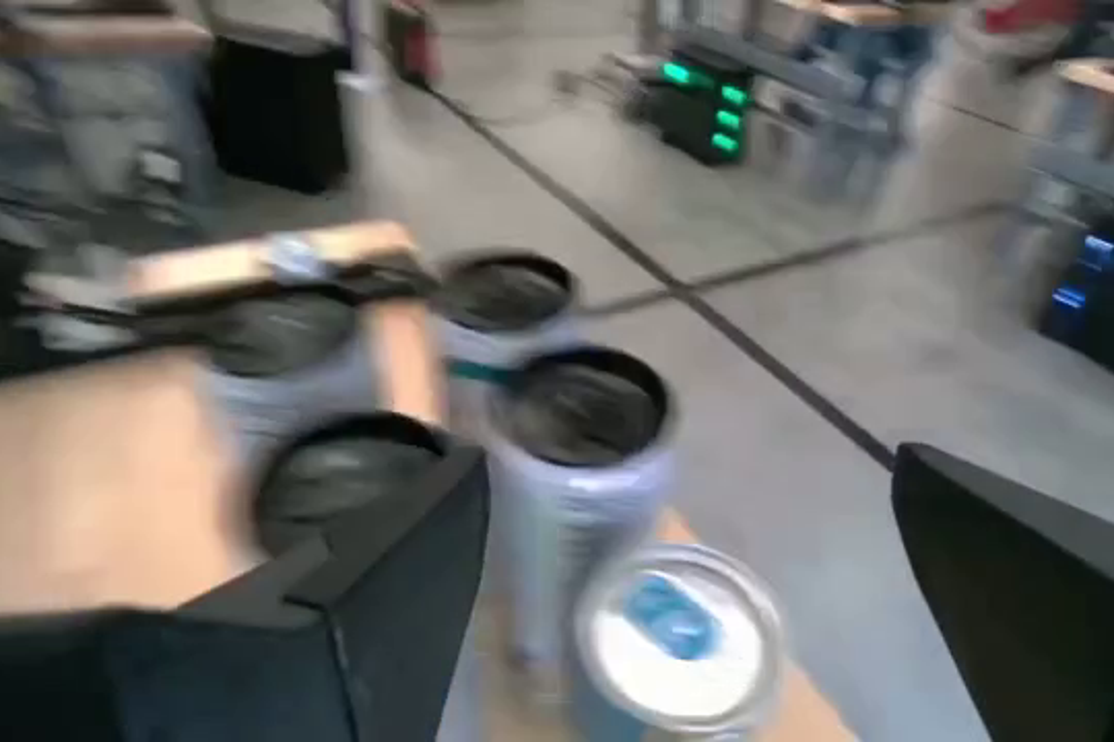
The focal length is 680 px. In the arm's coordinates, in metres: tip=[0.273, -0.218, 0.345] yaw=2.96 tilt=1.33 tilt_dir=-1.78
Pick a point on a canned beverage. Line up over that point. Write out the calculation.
Canned beverage: pixel (289, 372)
Spot straight below the gripper: (629, 709)
Gap right in the image ≈ -0.105 m
Gap up in the image ≈ 0.084 m
Image right, in the arm's axes = (cos(yaw), sin(yaw)) = (cos(2.96), sin(2.96)) = (-0.984, 0.181)
Image up, in the arm's axes = (-sin(yaw), cos(yaw)) = (-0.181, -0.984)
Move = gap right × image right + gap up × image up = -0.105 × (-0.984, 0.181) + 0.084 × (-0.181, -0.984) = (0.088, -0.102) m
Goal = tip + move = (0.273, -0.218) + (0.088, -0.102) = (0.361, -0.320) m
Distance to move = √(0.088² + (-0.102)²) = 0.135 m
Lined up before moving (within 0.02 m)? 0.135 ≥ 0.02, so no
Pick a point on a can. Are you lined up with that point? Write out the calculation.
Can: pixel (675, 621)
Spot straight below the gripper: (629, 709)
Gap right in the image ≈ 0.012 m
Gap up in the image ≈ 0.028 m
Image right, in the arm's axes = (cos(yaw), sin(yaw)) = (cos(2.96), sin(2.96)) = (-0.984, 0.181)
Image up, in the arm's axes = (-sin(yaw), cos(yaw)) = (-0.181, -0.984)
Move = gap right × image right + gap up × image up = 0.012 × (-0.984, 0.181) + 0.028 × (-0.181, -0.984) = (-0.017, -0.025) m
Goal = tip + move = (0.273, -0.218) + (-0.017, -0.025) = (0.256, -0.243) m
Distance to move = √((-0.017)² + (-0.025)²) = 0.030 m
Lined up (within 0.02 m)? 0.030 ≥ 0.02, so no
